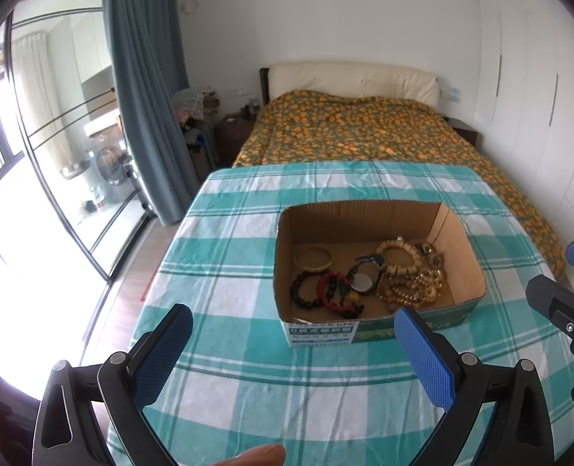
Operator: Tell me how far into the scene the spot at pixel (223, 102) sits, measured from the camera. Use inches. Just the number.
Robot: 85.9
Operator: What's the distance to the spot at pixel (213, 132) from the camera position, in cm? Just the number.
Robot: 215.7
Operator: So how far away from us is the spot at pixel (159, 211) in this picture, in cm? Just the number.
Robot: 165.9
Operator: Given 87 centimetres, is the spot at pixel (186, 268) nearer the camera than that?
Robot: Yes
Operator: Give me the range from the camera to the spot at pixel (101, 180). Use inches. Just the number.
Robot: 77.2
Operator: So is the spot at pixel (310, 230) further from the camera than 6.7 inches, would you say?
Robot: Yes
